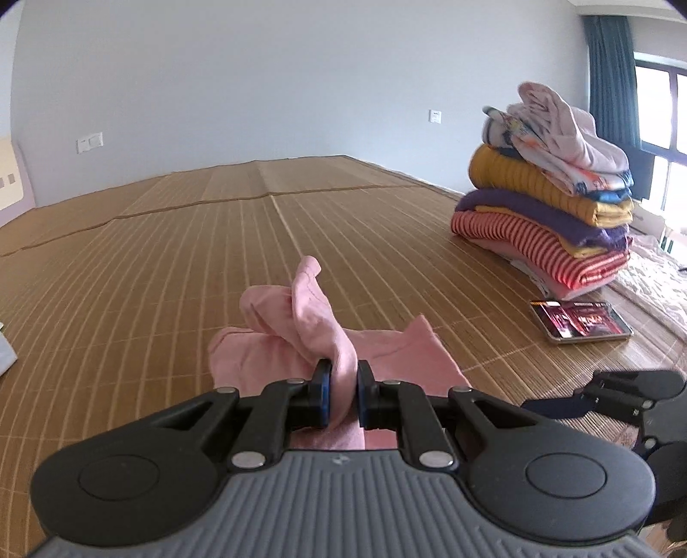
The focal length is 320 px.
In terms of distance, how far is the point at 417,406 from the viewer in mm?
82

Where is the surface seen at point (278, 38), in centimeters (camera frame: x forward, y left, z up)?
(132.2, 34.6, 135.5)

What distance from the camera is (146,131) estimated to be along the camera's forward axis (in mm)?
1376

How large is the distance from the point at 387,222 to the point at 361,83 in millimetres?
1421

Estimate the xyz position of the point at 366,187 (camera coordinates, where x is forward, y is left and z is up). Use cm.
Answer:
(86.0, -6.7, 28.2)

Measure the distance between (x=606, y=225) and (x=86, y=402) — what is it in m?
0.57

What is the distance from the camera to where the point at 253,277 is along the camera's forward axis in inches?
15.28

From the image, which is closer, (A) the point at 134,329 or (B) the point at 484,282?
(A) the point at 134,329

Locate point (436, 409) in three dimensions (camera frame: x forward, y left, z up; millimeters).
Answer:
(88, -28, -36)

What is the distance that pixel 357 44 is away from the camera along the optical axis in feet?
4.68

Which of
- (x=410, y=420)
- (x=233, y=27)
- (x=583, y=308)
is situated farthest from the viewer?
(x=233, y=27)

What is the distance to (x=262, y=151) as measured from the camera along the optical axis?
1.60 m

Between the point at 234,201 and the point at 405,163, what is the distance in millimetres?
1382

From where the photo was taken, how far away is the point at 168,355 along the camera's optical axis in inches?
10.20

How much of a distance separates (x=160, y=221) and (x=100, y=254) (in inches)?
7.19

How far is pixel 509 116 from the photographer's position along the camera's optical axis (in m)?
0.34

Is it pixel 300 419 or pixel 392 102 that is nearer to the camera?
pixel 300 419

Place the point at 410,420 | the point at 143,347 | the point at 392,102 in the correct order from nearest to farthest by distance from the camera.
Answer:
the point at 410,420
the point at 143,347
the point at 392,102

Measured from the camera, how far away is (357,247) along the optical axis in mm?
469

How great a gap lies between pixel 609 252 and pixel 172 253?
0.64 m

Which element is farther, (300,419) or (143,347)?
(143,347)

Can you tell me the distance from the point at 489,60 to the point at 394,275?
2.18 metres

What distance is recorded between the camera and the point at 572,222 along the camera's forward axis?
30.3 centimetres
